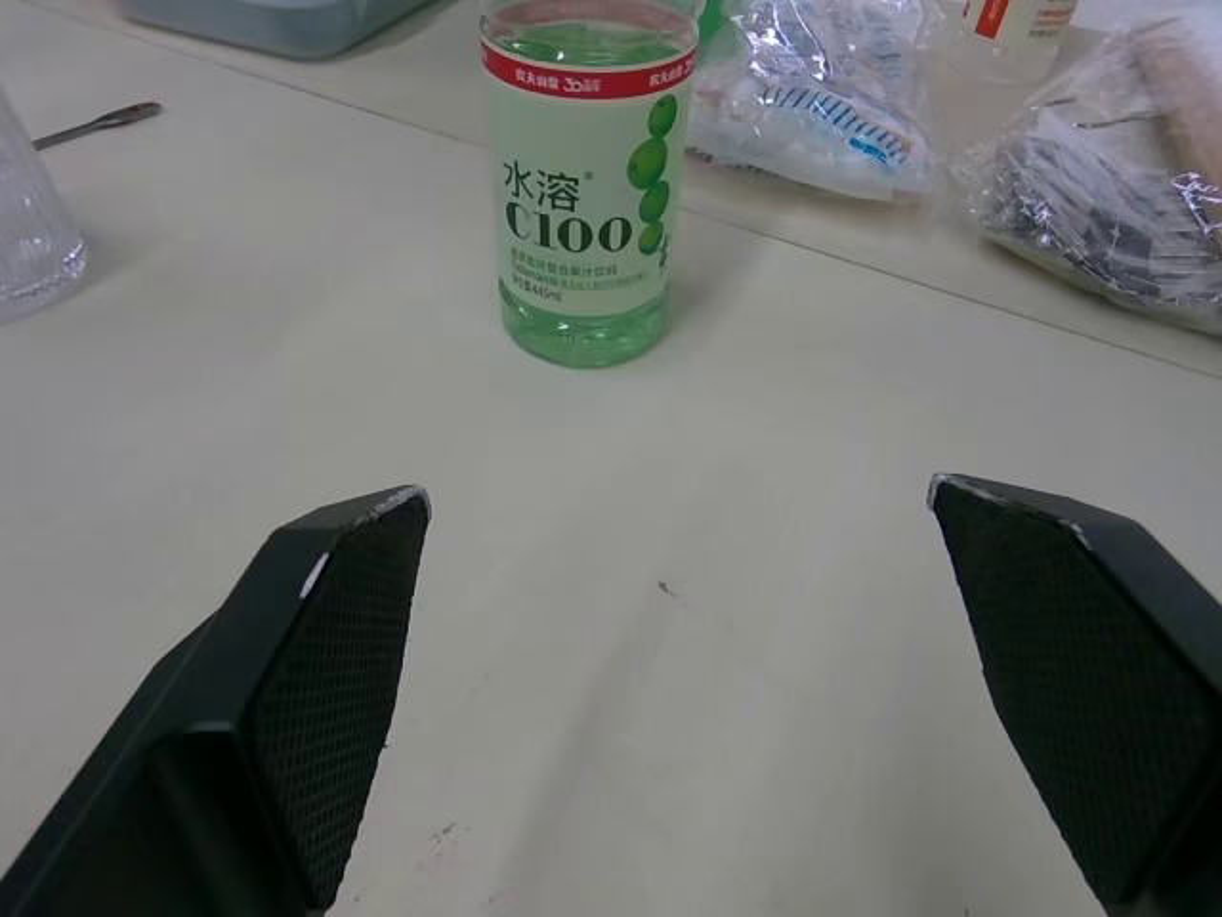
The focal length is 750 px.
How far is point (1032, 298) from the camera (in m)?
0.302
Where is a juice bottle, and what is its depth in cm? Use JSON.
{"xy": [583, 184], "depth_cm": 21.5}
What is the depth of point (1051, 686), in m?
0.076
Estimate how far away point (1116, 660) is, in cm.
6.6
